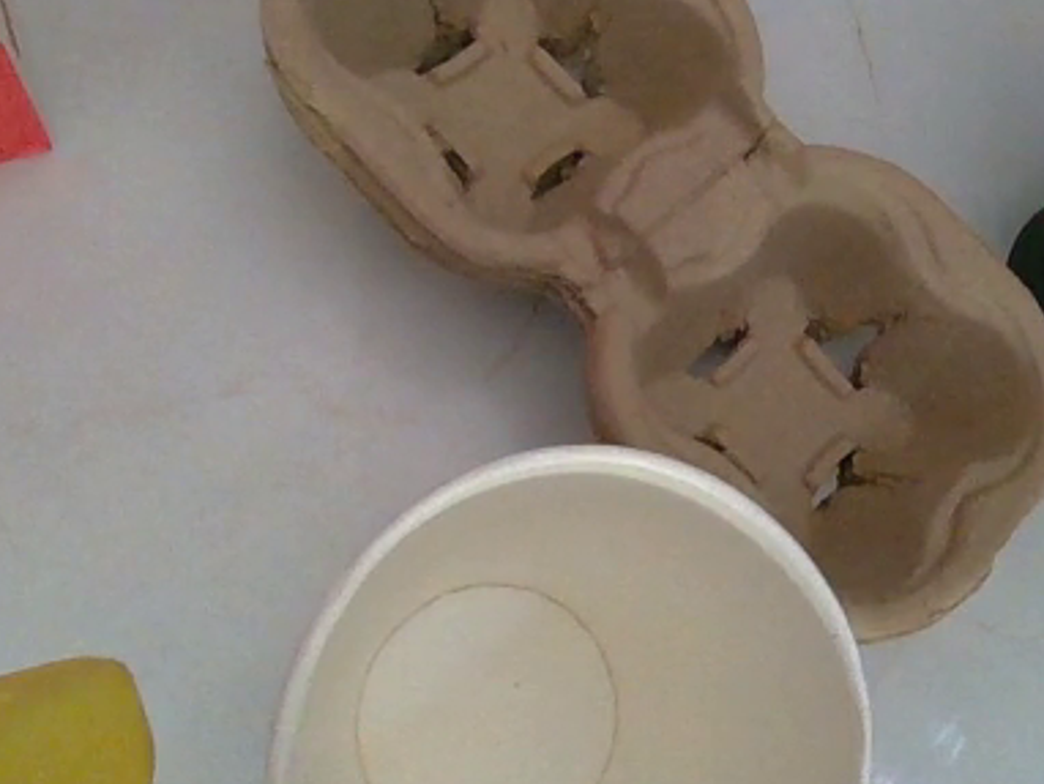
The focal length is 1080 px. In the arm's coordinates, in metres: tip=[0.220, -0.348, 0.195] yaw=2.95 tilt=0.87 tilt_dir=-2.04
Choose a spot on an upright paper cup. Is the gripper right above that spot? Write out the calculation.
Upright paper cup: at (569, 708)
Spot straight below the gripper: (444, 725)
Offset right in the image ≈ 0.030 m
Offset up in the image ≈ 0.005 m
Image right, in the arm's axes = (cos(yaw), sin(yaw)) = (cos(2.95), sin(2.95)) = (-0.982, 0.190)
Image up, in the arm's axes = (-sin(yaw), cos(yaw)) = (-0.190, -0.982)
Move = offset right × image right + offset up × image up = 0.030 × (-0.982, 0.190) + 0.005 × (-0.190, -0.982) = (-0.030, 0.001) m
Goal = tip + move = (0.220, -0.348) + (-0.030, 0.001) = (0.190, -0.347) m
Length of the move = √((-0.030)² + 0.001²) = 0.030 m
Lined up (within 0.02 m)? 0.030 ≥ 0.02, so no
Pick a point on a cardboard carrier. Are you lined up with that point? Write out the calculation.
Cardboard carrier: at (662, 312)
Spot straight below the gripper: (444, 725)
Offset right in the image ≈ 0.037 m
Offset up in the image ≈ 0.088 m
Image right, in the arm's axes = (cos(yaw), sin(yaw)) = (cos(2.95), sin(2.95)) = (-0.982, 0.190)
Image up, in the arm's axes = (-sin(yaw), cos(yaw)) = (-0.190, -0.982)
Move = offset right × image right + offset up × image up = 0.037 × (-0.982, 0.190) + 0.088 × (-0.190, -0.982) = (-0.053, -0.079) m
Goal = tip + move = (0.220, -0.348) + (-0.053, -0.079) = (0.167, -0.427) m
Length of the move = √((-0.053)² + (-0.079)²) = 0.095 m
Lined up (within 0.02 m)? 0.095 ≥ 0.02, so no
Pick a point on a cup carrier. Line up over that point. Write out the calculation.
Cup carrier: at (662, 244)
Spot straight below the gripper: (444, 725)
Offset right in the image ≈ 0.034 m
Offset up in the image ≈ 0.101 m
Image right, in the arm's axes = (cos(yaw), sin(yaw)) = (cos(2.95), sin(2.95)) = (-0.982, 0.190)
Image up, in the arm's axes = (-sin(yaw), cos(yaw)) = (-0.190, -0.982)
Move = offset right × image right + offset up × image up = 0.034 × (-0.982, 0.190) + 0.101 × (-0.190, -0.982) = (-0.053, -0.093) m
Goal = tip + move = (0.220, -0.348) + (-0.053, -0.093) = (0.167, -0.441) m
Length of the move = √((-0.053)² + (-0.093)²) = 0.107 m
Lined up before moving (within 0.02 m)? 0.107 ≥ 0.02, so no
